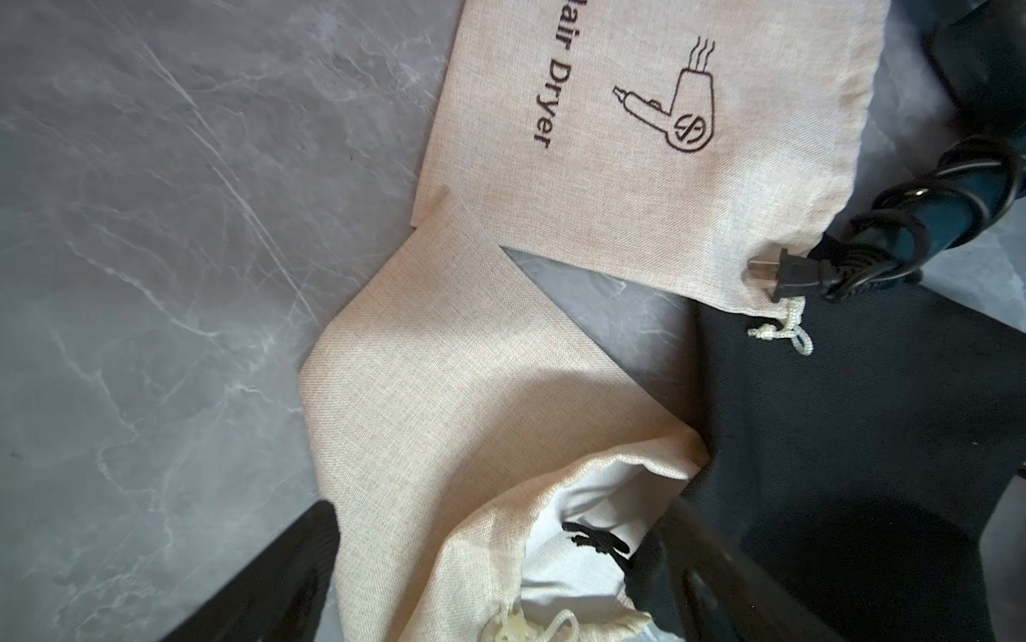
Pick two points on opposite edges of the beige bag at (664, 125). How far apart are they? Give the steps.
Physical span ≈ 23.9 cm
Endpoints: (446, 79), (854, 165)
Apparent span = √((854 - 446)² + (165 - 79)²) = 417 px
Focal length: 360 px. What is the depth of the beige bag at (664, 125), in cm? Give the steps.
Depth = focal length · physical span / apparent span = 360 · 23.9 / 417 = 20.6 cm
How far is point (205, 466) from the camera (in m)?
0.189
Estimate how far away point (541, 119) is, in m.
0.210
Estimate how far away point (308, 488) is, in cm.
19.5
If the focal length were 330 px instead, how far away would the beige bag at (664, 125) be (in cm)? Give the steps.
Depth = focal length · physical span / apparent span = 330 · 23.9 / 417 = 18.9 cm
